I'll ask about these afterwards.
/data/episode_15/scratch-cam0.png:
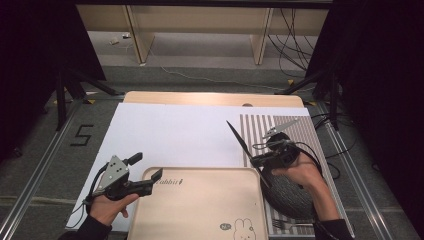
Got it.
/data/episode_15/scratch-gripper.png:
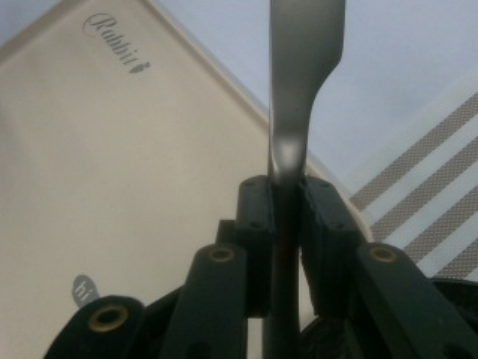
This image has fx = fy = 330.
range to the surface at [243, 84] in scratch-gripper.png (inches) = 10
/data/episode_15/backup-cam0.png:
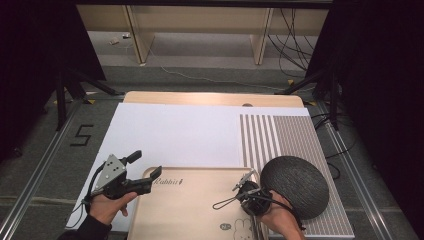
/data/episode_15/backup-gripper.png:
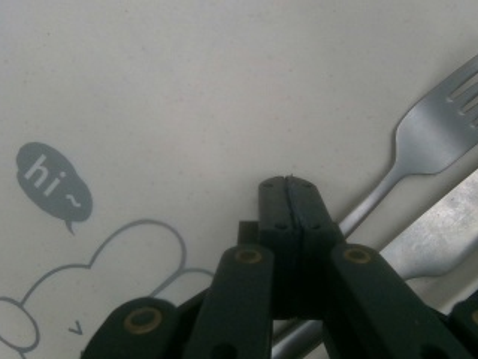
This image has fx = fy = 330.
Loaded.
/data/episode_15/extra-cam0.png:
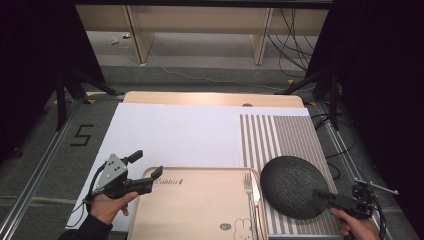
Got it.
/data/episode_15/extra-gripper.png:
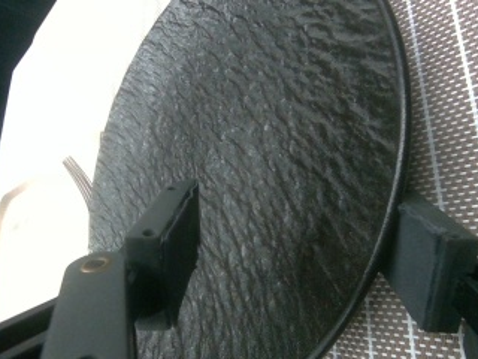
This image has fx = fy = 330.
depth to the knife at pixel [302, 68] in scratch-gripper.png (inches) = 3
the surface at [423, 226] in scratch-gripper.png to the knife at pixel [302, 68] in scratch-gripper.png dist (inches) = 6
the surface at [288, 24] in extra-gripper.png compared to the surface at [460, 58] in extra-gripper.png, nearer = surface at [460, 58] in extra-gripper.png
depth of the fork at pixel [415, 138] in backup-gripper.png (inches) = 4
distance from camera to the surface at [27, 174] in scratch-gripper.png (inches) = 11
